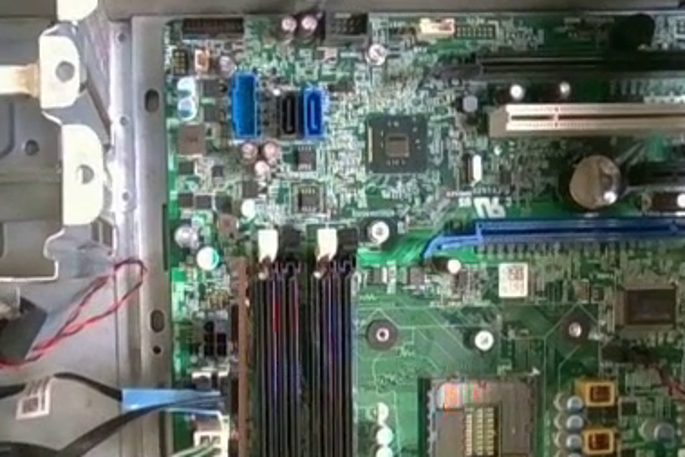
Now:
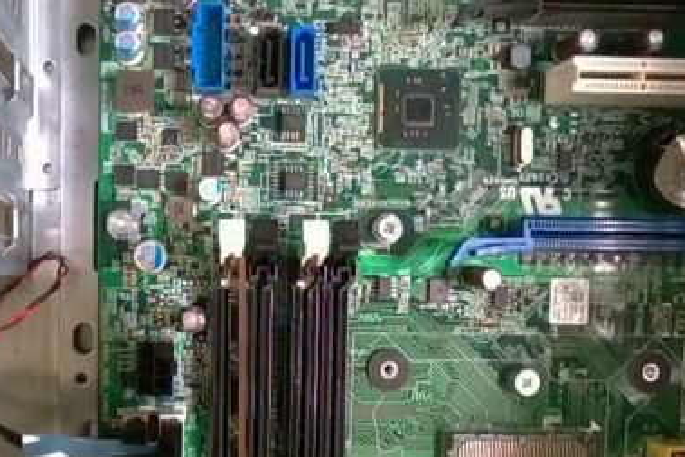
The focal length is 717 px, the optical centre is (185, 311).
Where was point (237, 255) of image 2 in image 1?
[272, 256]
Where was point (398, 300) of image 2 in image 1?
[387, 284]
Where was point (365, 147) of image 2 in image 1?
[360, 173]
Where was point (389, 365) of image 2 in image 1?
[382, 331]
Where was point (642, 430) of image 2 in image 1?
[570, 373]
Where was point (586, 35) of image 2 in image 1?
[515, 88]
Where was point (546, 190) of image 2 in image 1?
[493, 199]
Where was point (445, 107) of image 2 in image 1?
[416, 142]
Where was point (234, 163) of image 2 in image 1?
[265, 188]
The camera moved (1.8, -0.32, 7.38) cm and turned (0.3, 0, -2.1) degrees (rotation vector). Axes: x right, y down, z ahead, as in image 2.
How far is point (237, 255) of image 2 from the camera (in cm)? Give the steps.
Match in image 1: (272, 256)
Lens distortion: small
Without the rotation = (272, 256) rotated by (-0.3, 0, 2.1) degrees = (274, 263)
Parallax in x = 274 - 237 = 37 px
Pixels from centre = 274 - 185 = 89 px
Depth = (focal length * move right - pixels from centre * move ahead) / parallax = (717 * 1.8 - 89 * 7.38) / 37 = (1290.6 - 656.82) / 37 = 633.78 / 37 = 17.1 cm
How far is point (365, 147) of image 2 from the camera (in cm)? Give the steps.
Match in image 1: (360, 173)
Lens distortion: small
Without the rotation = (360, 173) rotated by (-0.3, 0, 2.1) degrees = (365, 183)
Parallax in y = 183 - 147 = 36 px
Pixels from centre = 183 - 311 = -128 px
Depth = (focal length * move down - pixels from centre * move ahead) / parallax = (717 * (-0.32) - (-128) * 7.38) / 36 = (-229.44 - (-944.64)) / 36 = 715.2 / 36 = 19.9 cm
